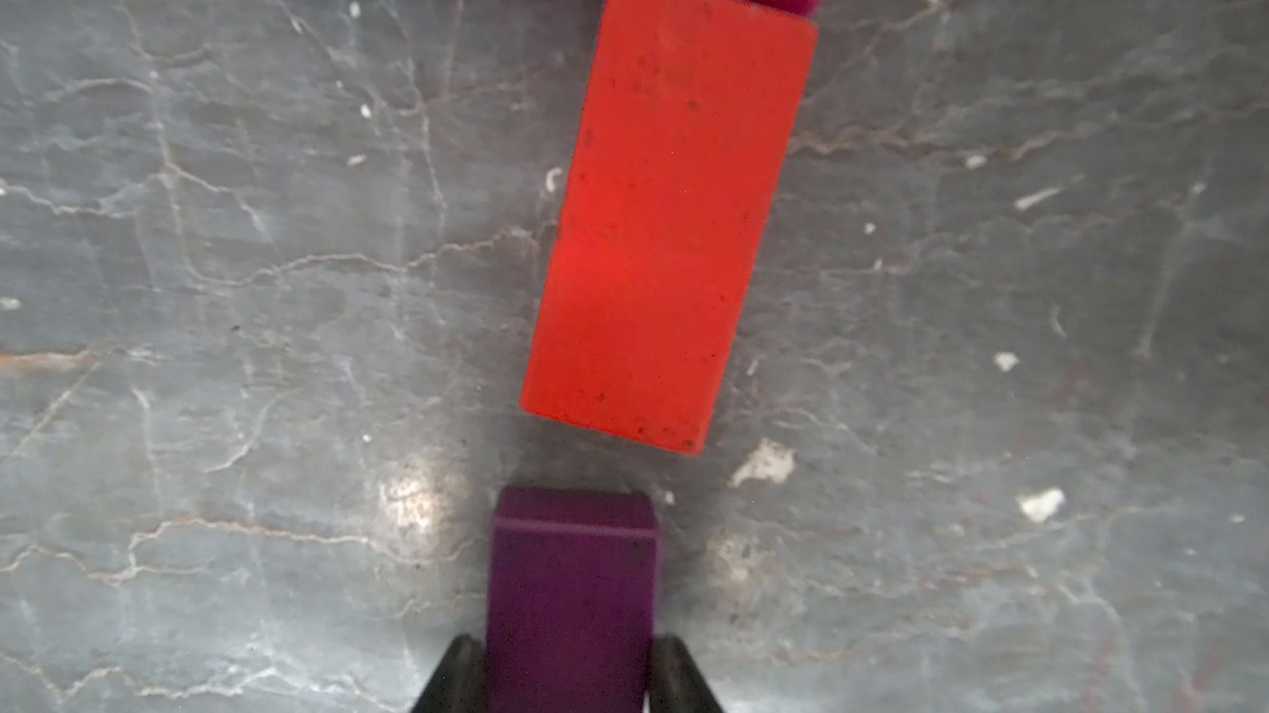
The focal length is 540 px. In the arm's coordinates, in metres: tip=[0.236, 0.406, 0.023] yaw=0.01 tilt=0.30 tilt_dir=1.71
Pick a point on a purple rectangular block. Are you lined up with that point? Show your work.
Purple rectangular block: pixel (568, 577)
Where the gripper would land: (581, 659)
Gap right in the image ≈ -0.002 m
Gap up in the image ≈ 0.018 m
Image right, in the arm's axes = (cos(yaw), sin(yaw)) = (cos(0.01), sin(0.01)) = (1.000, 0.010)
Image up, in the arm's axes = (-sin(yaw), cos(yaw)) = (-0.010, 1.000)
Move = gap right × image right + gap up × image up = -0.002 × (1.000, 0.010) + 0.018 × (-0.010, 1.000) = (-0.002, 0.018) m
New position = tip + move = (0.236, 0.406) + (-0.002, 0.018) = (0.234, 0.424) m
Distance to move = √((-0.002)² + 0.018²) = 0.018 m
Lined up (within 0.02 m)? 0.018 < 0.02, so yes
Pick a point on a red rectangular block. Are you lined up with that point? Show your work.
Red rectangular block: pixel (664, 210)
Where the gripper would land: (581, 659)
Gap right in the image ≈ 0.012 m
Gap up in the image ≈ 0.071 m
Image right, in the arm's axes = (cos(yaw), sin(yaw)) = (cos(0.01), sin(0.01)) = (1.000, 0.010)
Image up, in the arm's axes = (-sin(yaw), cos(yaw)) = (-0.010, 1.000)
Move = gap right × image right + gap up × image up = 0.012 × (1.000, 0.010) + 0.071 × (-0.010, 1.000) = (0.011, 0.071) m
New position = tip + move = (0.236, 0.406) + (0.011, 0.071) = (0.247, 0.477) m
Distance to move = √(0.011² + 0.071²) = 0.072 m
Lined up (within 0.02 m)? 0.072 ≥ 0.02, so no
